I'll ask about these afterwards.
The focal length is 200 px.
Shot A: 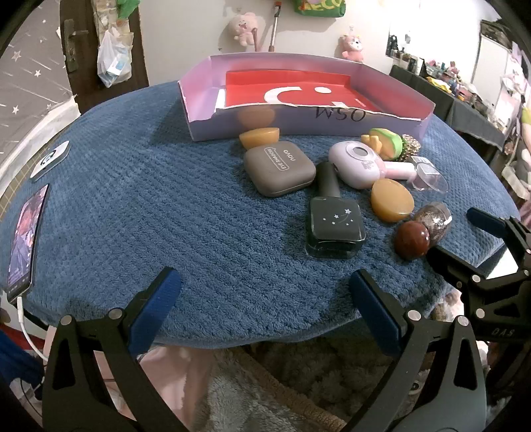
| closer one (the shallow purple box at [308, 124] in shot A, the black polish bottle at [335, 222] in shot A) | the black polish bottle |
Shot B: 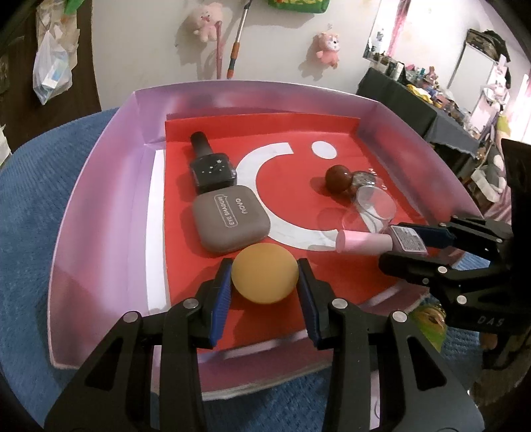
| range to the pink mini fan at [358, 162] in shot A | 14.6 cm |
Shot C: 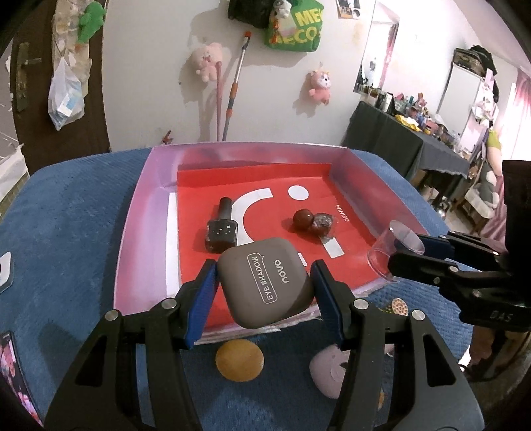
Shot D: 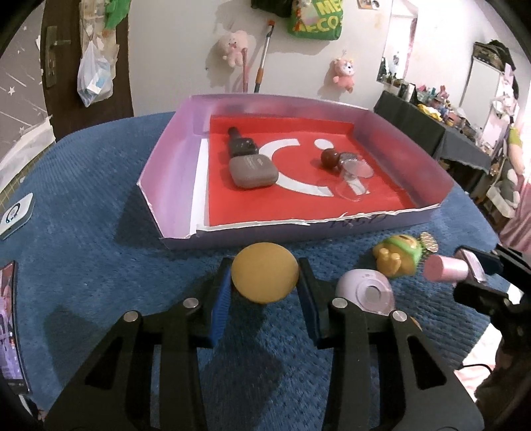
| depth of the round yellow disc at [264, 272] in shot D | 10.8 cm |
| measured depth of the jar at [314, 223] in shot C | 24.8 cm |
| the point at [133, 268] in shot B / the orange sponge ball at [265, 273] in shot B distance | 9.2 cm |
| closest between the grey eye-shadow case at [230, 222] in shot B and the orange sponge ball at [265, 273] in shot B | the orange sponge ball |
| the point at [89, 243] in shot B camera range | 7.8 cm |
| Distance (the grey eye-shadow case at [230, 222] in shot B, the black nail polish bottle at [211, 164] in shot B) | 5.7 cm |
